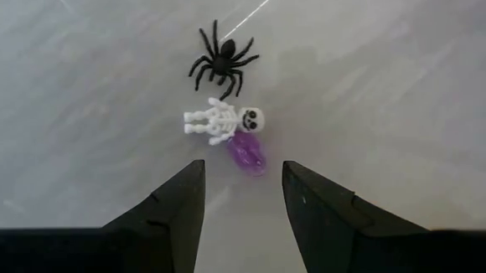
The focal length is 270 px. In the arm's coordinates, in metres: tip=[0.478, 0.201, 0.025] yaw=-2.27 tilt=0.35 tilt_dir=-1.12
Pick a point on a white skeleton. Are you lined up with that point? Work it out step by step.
White skeleton: at (224, 121)
Going straight down, the gripper lands at: (236, 164)
Error right in the image ≈ -0.007 m
Error up in the image ≈ 0.020 m
Image right, in the arm's axes = (cos(yaw), sin(yaw)) = (cos(-2.27), sin(-2.27)) = (-0.644, -0.765)
Image up, in the arm's axes = (-sin(yaw), cos(yaw)) = (0.765, -0.644)
Move = error right * image right + error up * image up = -0.007 * (-0.644, -0.765) + 0.020 * (0.765, -0.644) = (0.020, -0.008) m
Target = tip + move = (0.478, 0.201) + (0.020, -0.008) = (0.498, 0.193) m
Length of the move = sqrt(0.020^2 + (-0.008)^2) = 0.022 m
Lined up (within 0.02 m)? 0.022 >= 0.02, so no
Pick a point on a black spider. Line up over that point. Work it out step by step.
Black spider: at (219, 56)
Going straight down, the gripper lands at: (236, 164)
Error right in the image ≈ -0.008 m
Error up in the image ≈ 0.050 m
Image right, in the arm's axes = (cos(yaw), sin(yaw)) = (cos(-2.27), sin(-2.27)) = (-0.644, -0.765)
Image up, in the arm's axes = (-sin(yaw), cos(yaw)) = (0.765, -0.644)
Move = error right * image right + error up * image up = -0.008 * (-0.644, -0.765) + 0.050 * (0.765, -0.644) = (0.043, -0.026) m
Target = tip + move = (0.478, 0.201) + (0.043, -0.026) = (0.521, 0.175) m
Length of the move = sqrt(0.043^2 + (-0.026)^2) = 0.050 m
Lined up to begin with (within 0.02 m)? 0.050 >= 0.02, so no
